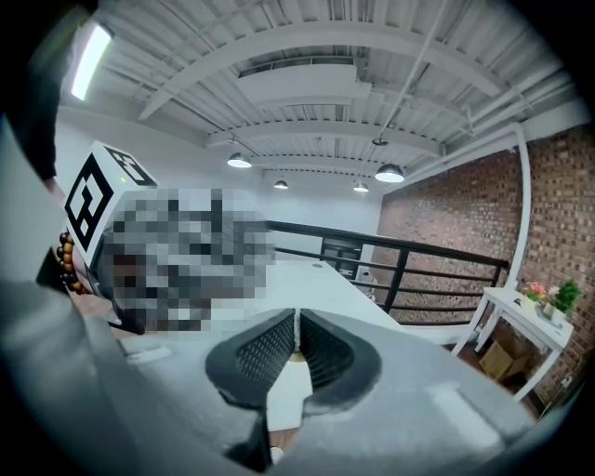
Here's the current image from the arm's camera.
Prompt: Could you estimate how far pixel (x=252, y=125) is from the camera? Tell me briefly.
Response: Close to 259 cm.

Prompt: Does the camera see pixel (x=403, y=163) at a greater distance than pixel (x=415, y=142)? Answer yes or no.
Response: yes

Prompt: So how far is pixel (x=252, y=125) from pixel (x=403, y=163)? Tell me briefly.
Response: Roughly 418 cm.

Prompt: Could you figure out which of pixel (x=206, y=172) and pixel (x=359, y=298) is farther away? Answer in a sentence.
Response: Pixel (x=206, y=172), it's more distant.

Prompt: which is nearer, pixel (x=287, y=138) or pixel (x=231, y=158)
Answer in a sentence.
Response: Pixel (x=231, y=158) is in front.

Prompt: Estimate, in the real 3D scene, the distance from pixel (x=415, y=142) to pixel (x=287, y=138). Answer in a sentence.
Response: It comes to 291 cm.

Prompt: Tell me the distance between pixel (x=206, y=172) and pixel (x=231, y=158). Tell me briefly.
Response: approx 142 cm

